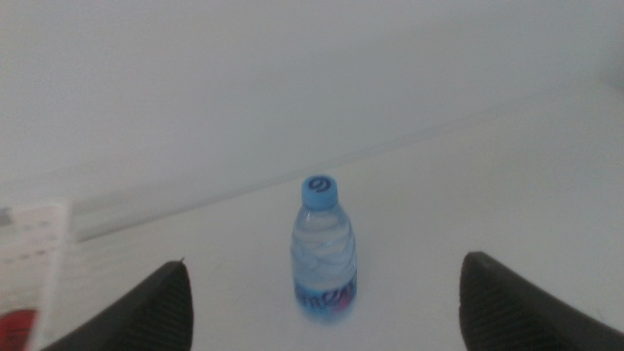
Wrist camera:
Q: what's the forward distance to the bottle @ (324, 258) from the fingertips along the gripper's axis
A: Roughly 10.2 in
